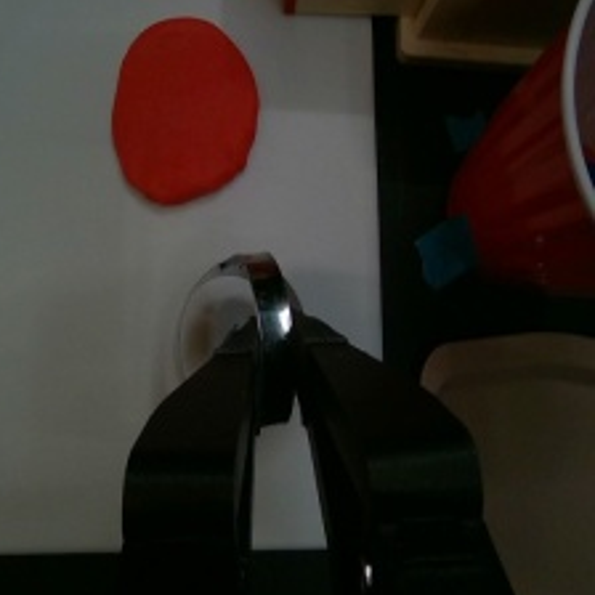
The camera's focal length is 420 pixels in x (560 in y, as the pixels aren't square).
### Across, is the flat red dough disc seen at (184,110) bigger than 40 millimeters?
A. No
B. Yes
B. Yes

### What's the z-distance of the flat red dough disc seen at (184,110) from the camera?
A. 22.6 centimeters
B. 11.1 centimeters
A. 22.6 centimeters

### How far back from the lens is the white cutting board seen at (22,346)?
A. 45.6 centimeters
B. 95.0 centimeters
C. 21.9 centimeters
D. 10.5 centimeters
C. 21.9 centimeters

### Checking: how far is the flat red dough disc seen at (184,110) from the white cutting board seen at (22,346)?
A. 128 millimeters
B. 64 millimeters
A. 128 millimeters

